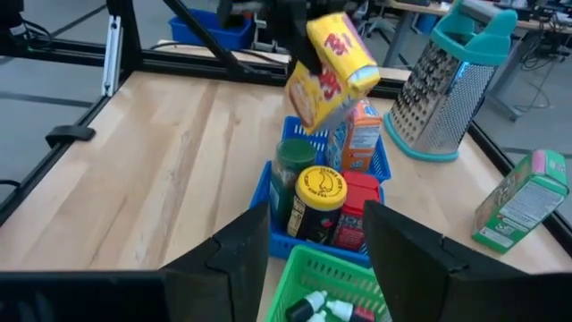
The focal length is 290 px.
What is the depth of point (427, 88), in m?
0.480
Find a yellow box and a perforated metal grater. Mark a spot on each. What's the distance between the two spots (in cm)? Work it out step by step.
Yellow box: pixel (324, 95), depth ≈ 30.2 cm
Perforated metal grater: pixel (427, 117), depth ≈ 48.2 cm
Offset in the image plane ≈ 19.5 cm
Depth offset = 48.2 − 30.2 = 18.0 cm
Distance = √(offset in the image plane² + depth offset²) = √(19.5² + 18.0²) = 26.5 cm
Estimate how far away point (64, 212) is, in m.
0.341
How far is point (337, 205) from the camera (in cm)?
27.3
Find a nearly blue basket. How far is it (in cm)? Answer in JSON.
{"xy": [282, 241], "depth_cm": 30.4}
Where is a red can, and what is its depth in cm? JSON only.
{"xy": [362, 182], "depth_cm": 32.7}
